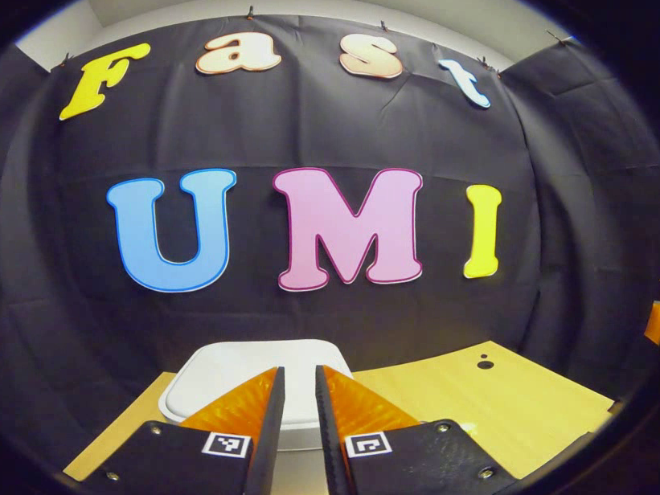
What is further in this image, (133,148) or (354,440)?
(133,148)

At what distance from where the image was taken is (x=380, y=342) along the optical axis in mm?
658

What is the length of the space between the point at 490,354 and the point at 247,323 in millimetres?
773

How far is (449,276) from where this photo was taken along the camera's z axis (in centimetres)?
65.7

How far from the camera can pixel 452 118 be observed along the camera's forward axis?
2.053 feet

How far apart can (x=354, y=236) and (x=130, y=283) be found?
0.582m

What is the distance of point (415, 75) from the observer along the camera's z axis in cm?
59.9

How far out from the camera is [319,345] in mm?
360

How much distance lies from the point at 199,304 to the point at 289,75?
2.379 feet

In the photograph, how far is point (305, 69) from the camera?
549 millimetres

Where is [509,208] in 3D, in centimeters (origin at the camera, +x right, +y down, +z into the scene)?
(58.1, -14.3, 67.2)

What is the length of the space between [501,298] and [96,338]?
4.317 ft

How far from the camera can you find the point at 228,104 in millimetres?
521

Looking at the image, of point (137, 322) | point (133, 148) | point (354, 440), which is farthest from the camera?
point (137, 322)

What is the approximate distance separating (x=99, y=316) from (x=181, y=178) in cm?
52.0

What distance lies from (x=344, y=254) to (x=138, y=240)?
1.632 ft

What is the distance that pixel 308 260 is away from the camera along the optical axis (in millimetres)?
582

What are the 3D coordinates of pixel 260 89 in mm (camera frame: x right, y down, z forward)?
(-166, -471, 534)

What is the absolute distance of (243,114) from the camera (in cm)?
53.1

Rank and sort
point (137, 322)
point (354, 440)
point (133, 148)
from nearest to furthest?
point (354, 440) < point (133, 148) < point (137, 322)

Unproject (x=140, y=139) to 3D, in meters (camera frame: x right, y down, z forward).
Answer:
(-0.468, -0.322, 0.465)

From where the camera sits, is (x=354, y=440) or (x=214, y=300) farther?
(x=214, y=300)
